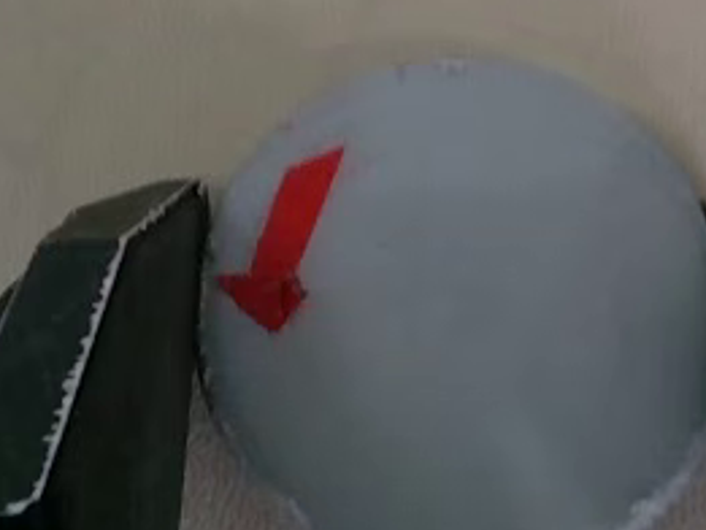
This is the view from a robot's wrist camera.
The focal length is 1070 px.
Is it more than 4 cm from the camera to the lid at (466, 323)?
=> yep
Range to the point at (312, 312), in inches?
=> ~3.7 in
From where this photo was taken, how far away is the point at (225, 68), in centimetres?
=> ~11.5 cm
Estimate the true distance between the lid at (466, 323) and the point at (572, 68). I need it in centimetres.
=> ~3.6 cm
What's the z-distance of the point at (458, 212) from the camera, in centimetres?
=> ~9.5 cm
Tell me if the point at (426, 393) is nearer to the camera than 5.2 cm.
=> nope
